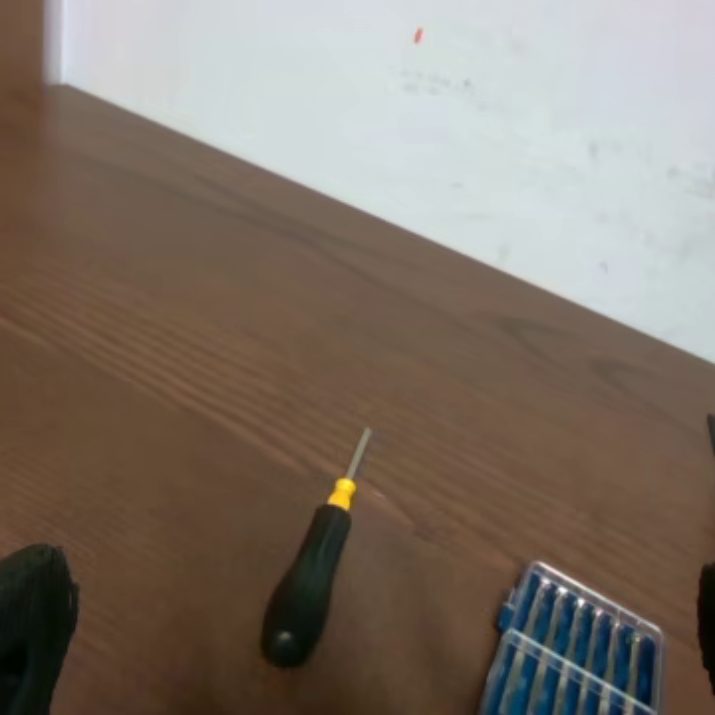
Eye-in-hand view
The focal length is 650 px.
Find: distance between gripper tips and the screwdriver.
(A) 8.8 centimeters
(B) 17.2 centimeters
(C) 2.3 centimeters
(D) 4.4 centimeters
B
